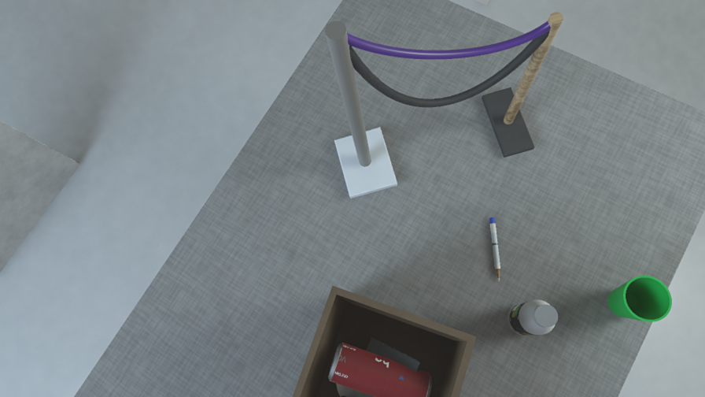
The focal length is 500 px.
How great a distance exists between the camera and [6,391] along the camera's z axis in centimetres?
160.8

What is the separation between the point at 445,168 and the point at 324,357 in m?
0.383

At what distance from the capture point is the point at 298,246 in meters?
0.879

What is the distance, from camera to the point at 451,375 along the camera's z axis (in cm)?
70.6

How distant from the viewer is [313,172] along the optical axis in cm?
91.3

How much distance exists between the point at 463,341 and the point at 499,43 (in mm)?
394

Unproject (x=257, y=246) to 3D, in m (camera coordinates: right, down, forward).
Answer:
(-0.167, 0.084, 0.887)

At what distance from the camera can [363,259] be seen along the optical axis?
861mm

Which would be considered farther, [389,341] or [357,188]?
[357,188]

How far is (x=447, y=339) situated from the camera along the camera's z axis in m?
0.810

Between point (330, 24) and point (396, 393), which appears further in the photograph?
point (396, 393)

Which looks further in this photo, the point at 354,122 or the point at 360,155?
the point at 360,155

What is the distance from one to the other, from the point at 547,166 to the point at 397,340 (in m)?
0.394

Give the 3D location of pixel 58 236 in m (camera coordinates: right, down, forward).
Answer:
(-1.015, 0.132, 1.734)

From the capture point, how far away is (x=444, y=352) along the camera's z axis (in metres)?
0.805

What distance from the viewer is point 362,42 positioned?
21.38 inches

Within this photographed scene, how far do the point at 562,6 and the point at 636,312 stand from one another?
134.2 cm

